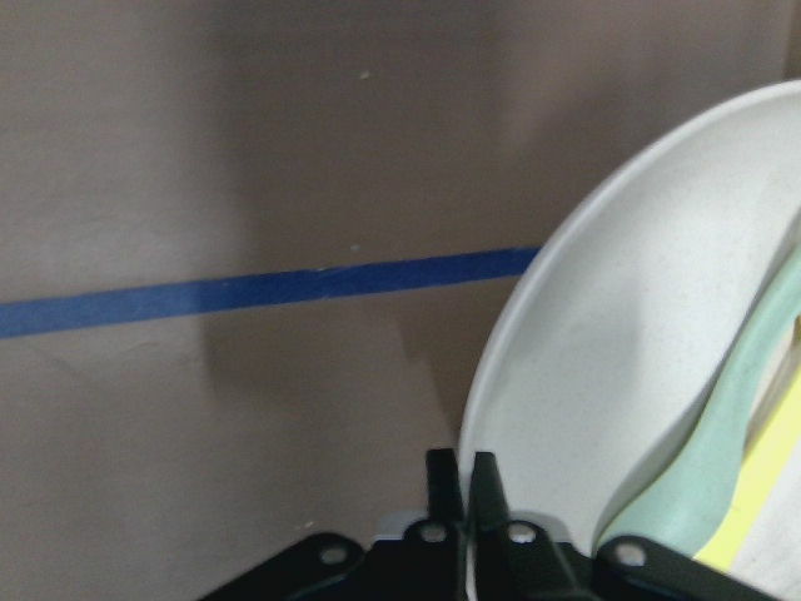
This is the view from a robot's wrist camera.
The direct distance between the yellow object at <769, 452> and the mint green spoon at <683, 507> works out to 0.05 meters.
